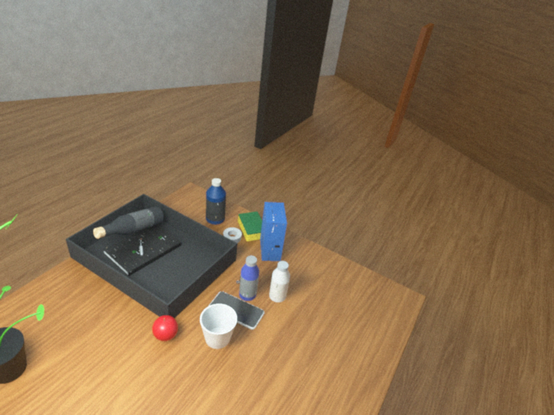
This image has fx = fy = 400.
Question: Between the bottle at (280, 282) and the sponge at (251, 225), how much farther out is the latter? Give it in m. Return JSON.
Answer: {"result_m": 0.26}

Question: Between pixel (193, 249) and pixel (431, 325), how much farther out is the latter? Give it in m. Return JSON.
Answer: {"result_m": 0.66}

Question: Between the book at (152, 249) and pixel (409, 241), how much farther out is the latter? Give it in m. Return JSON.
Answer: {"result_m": 1.20}

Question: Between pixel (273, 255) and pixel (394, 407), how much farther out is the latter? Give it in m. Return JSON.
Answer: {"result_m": 0.32}

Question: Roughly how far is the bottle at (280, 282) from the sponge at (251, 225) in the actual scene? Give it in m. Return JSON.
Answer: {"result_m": 0.31}

